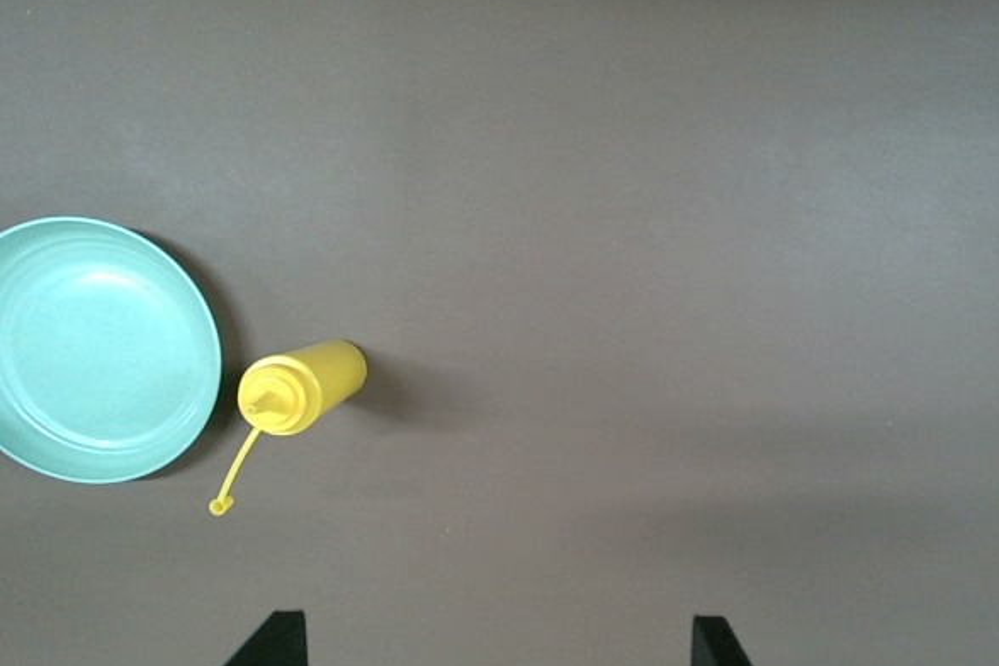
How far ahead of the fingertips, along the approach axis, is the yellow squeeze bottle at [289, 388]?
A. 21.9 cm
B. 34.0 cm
A. 21.9 cm
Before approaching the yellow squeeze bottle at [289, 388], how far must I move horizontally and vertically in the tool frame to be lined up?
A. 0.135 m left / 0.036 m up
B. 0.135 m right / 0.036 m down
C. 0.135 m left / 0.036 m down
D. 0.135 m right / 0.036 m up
A. 0.135 m left / 0.036 m up
